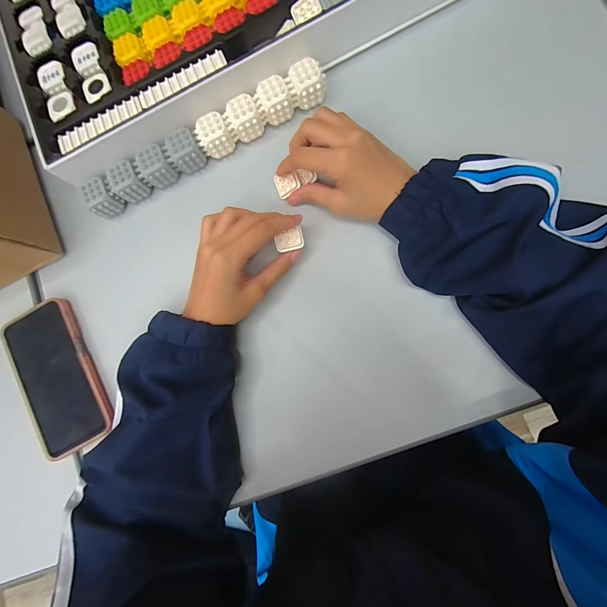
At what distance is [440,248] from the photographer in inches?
9.55

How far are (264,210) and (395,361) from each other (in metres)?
0.220

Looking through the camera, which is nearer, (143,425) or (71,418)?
(143,425)

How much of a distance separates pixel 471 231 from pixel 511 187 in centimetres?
5.0

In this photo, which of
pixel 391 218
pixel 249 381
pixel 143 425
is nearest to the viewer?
pixel 143 425

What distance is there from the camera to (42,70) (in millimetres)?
311

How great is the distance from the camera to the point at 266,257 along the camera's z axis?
12.40 inches

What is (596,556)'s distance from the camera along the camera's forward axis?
16.9 cm

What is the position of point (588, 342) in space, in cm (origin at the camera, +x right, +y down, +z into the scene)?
(21.8, 3.0, 21.5)

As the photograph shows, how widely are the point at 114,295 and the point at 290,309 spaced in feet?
0.734

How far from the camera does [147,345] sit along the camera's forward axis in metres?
0.279

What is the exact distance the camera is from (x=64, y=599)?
7.92 inches

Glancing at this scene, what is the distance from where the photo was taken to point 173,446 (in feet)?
0.793

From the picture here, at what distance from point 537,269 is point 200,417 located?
302 millimetres

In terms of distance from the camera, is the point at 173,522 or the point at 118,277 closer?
the point at 173,522

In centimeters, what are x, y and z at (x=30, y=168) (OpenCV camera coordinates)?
(-33.3, -16.5, 34.2)

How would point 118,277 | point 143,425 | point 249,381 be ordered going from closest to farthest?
point 143,425, point 249,381, point 118,277

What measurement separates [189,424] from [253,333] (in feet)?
0.338

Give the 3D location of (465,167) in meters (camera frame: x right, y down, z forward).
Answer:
(0.148, -0.124, 0.257)

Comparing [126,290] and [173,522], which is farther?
[126,290]

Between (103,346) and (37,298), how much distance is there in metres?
0.103

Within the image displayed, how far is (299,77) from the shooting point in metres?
0.286

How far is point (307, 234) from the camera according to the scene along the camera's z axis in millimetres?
303
